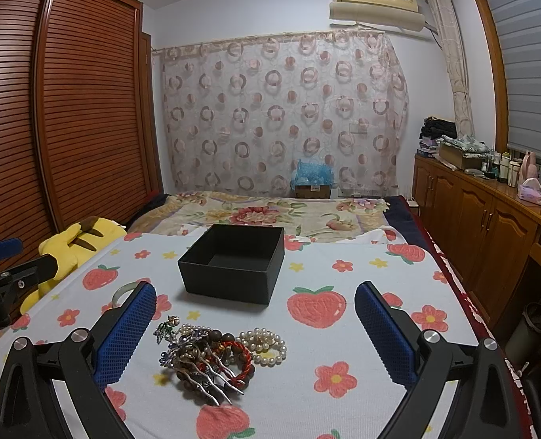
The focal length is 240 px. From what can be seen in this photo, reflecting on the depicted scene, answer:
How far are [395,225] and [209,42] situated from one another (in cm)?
216.3

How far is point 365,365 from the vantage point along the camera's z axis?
0.211 metres

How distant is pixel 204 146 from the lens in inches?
86.52

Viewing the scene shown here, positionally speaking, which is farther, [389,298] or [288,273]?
[288,273]

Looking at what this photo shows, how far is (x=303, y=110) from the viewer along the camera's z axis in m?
1.975

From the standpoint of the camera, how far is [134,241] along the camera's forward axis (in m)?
0.494

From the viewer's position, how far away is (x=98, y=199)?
0.950 metres

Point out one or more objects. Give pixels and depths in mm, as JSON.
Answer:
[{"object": "open black cardboard box", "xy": [233, 261], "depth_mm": 415}]

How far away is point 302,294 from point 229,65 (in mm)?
2191

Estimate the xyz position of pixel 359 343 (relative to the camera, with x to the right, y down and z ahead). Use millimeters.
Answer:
(104, 142, 240)

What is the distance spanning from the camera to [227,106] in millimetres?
2028

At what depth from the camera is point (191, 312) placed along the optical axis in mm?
301

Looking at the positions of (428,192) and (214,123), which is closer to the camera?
(428,192)

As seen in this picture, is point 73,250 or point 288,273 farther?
point 73,250

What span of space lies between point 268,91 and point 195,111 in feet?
2.335

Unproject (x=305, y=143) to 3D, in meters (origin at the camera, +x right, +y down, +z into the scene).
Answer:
(0.318, -0.678, 2.094)

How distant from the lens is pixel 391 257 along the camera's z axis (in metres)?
0.393

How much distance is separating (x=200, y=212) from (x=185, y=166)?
45.48 inches
